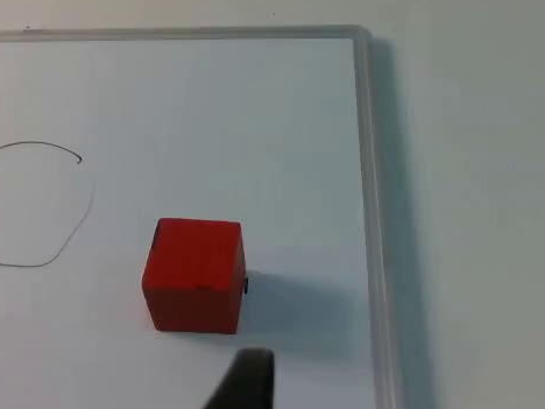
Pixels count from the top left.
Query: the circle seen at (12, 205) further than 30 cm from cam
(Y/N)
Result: Y
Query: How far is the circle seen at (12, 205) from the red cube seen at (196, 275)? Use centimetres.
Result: 18.0 cm
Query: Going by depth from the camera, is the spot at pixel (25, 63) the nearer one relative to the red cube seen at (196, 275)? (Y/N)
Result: N
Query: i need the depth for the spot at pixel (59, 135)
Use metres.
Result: 0.548 m
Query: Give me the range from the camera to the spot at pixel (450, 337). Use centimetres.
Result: 42.3 cm
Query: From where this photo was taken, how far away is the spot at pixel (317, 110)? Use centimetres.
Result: 55.6 cm
